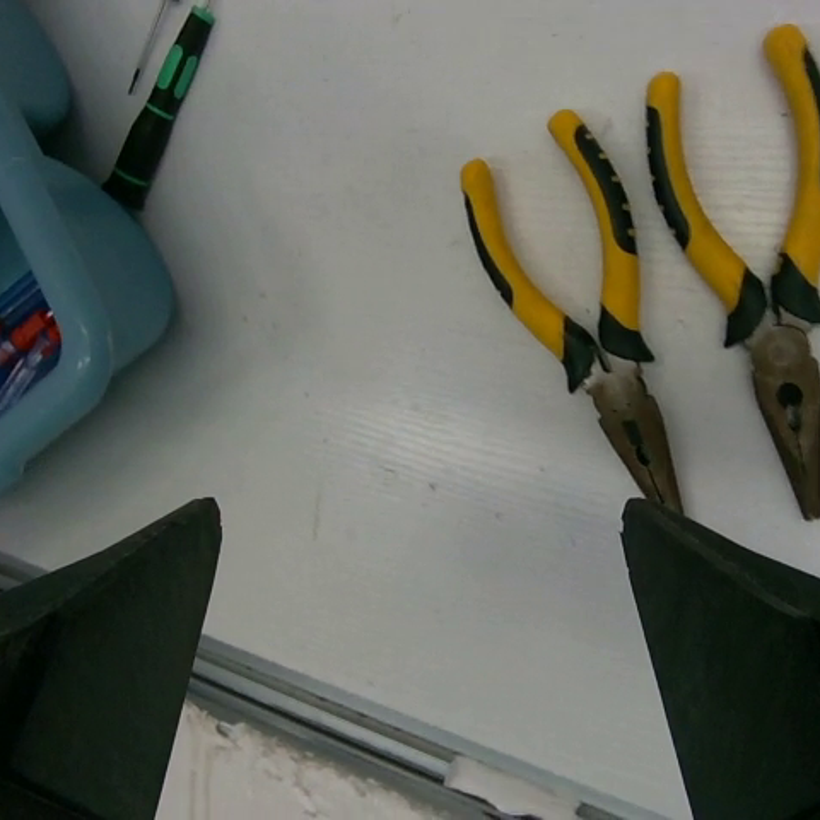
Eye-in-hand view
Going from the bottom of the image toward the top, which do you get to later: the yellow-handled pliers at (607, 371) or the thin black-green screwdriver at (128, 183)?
The thin black-green screwdriver
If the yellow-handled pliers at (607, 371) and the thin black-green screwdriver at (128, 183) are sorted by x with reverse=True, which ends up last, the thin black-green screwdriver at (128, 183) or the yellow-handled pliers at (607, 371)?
The thin black-green screwdriver
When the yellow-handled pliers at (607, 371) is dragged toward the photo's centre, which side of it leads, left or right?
Left
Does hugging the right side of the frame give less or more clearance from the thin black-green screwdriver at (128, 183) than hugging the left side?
More
